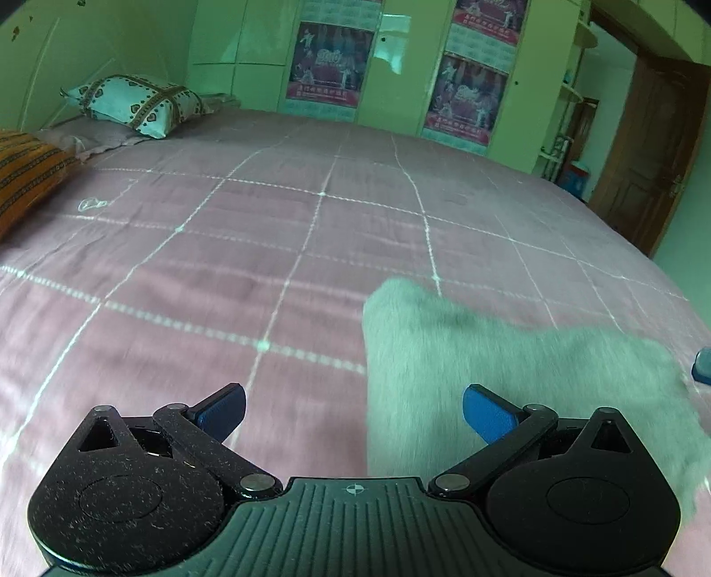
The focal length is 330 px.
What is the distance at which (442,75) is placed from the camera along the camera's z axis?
1.443 metres

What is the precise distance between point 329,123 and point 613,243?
3.397 feet

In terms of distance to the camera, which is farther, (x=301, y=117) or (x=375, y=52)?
(x=375, y=52)

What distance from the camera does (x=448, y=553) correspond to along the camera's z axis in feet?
0.137

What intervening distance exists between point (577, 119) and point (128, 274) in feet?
20.486

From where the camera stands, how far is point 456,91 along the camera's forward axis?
1.497 meters

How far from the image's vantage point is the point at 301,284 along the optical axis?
0.311 meters

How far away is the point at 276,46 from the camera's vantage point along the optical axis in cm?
133.0

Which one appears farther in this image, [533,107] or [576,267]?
[533,107]

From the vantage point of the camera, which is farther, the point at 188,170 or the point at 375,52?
the point at 375,52

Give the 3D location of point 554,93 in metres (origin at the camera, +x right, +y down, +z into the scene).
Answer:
(1.188, -1.288, 1.414)

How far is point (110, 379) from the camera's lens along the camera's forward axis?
0.590ft

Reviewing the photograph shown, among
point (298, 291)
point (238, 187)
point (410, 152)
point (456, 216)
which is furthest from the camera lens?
point (410, 152)

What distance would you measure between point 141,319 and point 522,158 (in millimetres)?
2123

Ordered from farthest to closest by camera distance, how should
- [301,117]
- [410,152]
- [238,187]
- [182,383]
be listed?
[301,117]
[410,152]
[238,187]
[182,383]

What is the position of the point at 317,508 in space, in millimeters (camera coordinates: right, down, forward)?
(-7, 38, 54)

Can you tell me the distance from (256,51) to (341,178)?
1484mm

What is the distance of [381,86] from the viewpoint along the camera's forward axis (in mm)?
1499

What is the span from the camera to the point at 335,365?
9.56 inches

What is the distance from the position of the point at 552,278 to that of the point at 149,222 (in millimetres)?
576

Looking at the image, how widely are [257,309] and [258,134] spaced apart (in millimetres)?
684

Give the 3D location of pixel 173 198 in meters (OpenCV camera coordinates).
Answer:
(-0.259, -0.155, 0.401)

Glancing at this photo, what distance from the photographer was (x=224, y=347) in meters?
0.231
